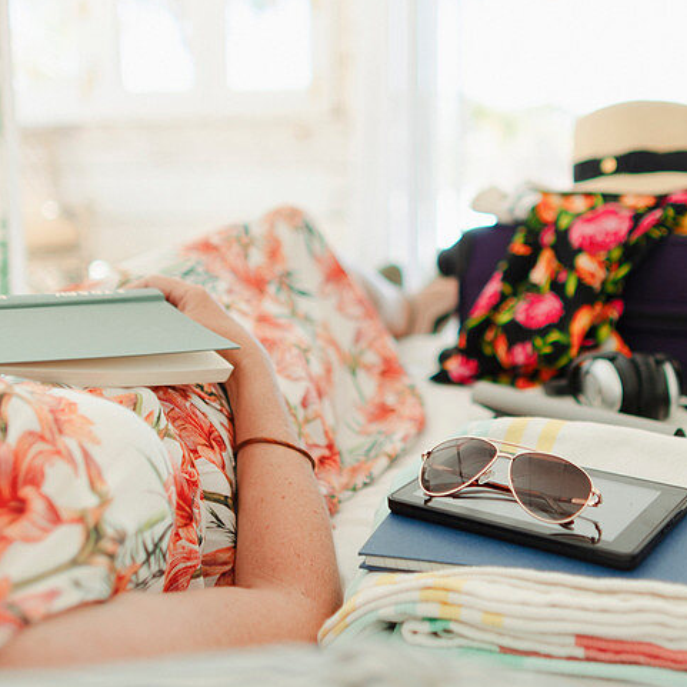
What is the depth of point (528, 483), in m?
0.799
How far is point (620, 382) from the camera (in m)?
1.263
